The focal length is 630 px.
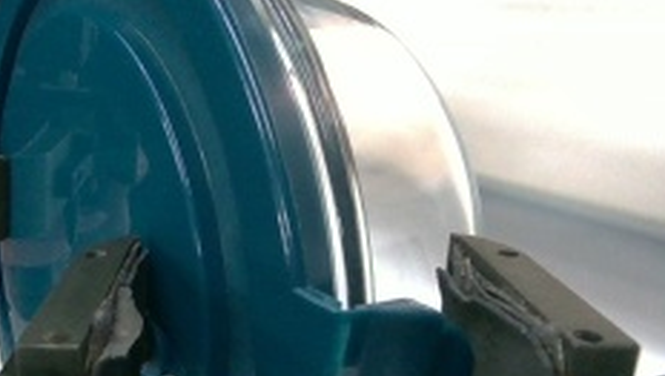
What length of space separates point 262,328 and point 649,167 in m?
0.264

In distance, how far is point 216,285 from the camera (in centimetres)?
9.0

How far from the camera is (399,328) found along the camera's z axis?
0.248 feet

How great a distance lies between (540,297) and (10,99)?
16.1 centimetres

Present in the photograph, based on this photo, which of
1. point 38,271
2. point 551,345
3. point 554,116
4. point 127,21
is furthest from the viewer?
point 554,116

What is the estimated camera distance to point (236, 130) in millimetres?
86

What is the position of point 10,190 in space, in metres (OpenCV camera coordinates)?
(-0.101, 0.000, 0.184)

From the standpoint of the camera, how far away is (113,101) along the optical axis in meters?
0.122

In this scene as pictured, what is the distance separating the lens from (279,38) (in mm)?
89

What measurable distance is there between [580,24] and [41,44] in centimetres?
31.4

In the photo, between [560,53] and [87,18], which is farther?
[560,53]

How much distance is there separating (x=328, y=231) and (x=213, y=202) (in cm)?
2.0

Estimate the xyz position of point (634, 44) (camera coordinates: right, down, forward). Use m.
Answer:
(0.153, -0.072, 0.354)

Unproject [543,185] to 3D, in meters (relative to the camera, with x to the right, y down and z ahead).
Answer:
(0.100, 0.000, 0.319)

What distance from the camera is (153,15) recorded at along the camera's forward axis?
10.2 centimetres

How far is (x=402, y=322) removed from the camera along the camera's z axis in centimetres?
7.6

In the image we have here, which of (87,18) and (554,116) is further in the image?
(554,116)

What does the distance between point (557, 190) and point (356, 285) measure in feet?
0.830

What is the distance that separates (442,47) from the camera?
426 millimetres

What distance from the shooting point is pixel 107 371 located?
0.070 m

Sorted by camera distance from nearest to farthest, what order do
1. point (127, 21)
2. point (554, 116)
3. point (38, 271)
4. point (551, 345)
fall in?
point (551, 345) < point (127, 21) < point (38, 271) < point (554, 116)

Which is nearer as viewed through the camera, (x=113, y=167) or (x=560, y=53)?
(x=113, y=167)

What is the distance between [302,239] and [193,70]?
32 millimetres
